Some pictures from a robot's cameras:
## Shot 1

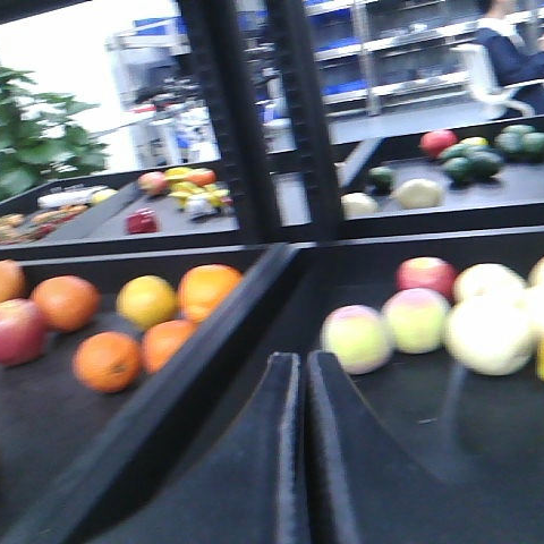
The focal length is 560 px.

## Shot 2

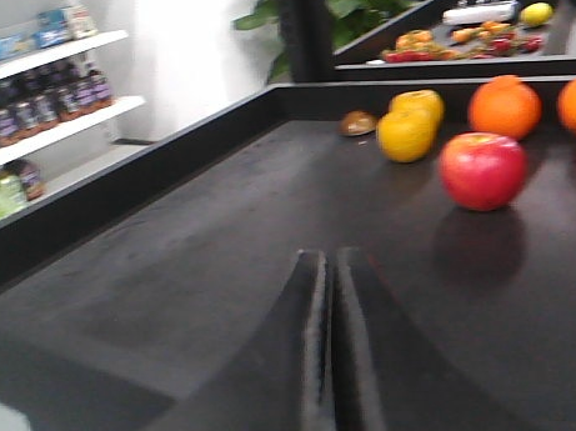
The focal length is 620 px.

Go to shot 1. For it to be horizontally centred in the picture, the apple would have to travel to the right.
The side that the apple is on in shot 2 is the right.
